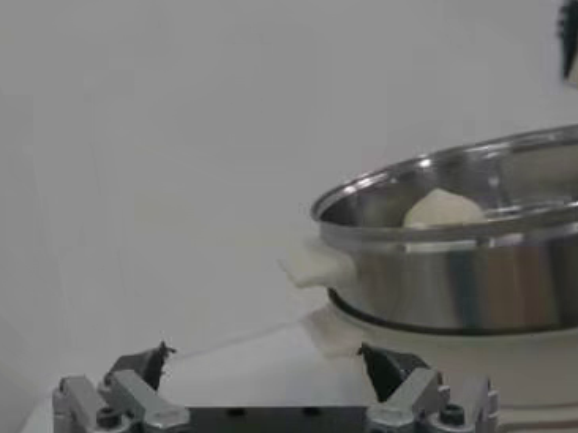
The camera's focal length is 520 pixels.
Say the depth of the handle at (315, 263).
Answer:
Roughly 36.5 cm
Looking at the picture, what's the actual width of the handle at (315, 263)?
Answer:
Roughly 4.3 cm
